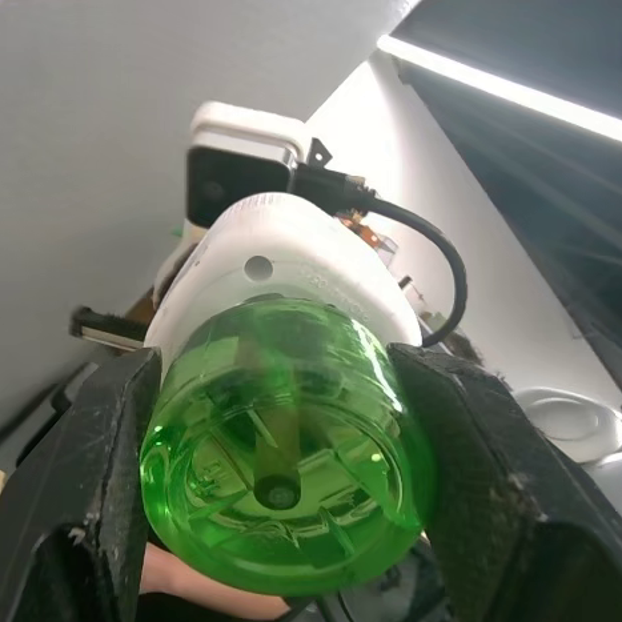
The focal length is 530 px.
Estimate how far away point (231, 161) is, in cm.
19.7
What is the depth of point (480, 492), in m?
0.067
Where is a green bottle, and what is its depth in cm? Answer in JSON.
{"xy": [287, 460], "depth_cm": 8.1}
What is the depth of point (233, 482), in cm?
8.5
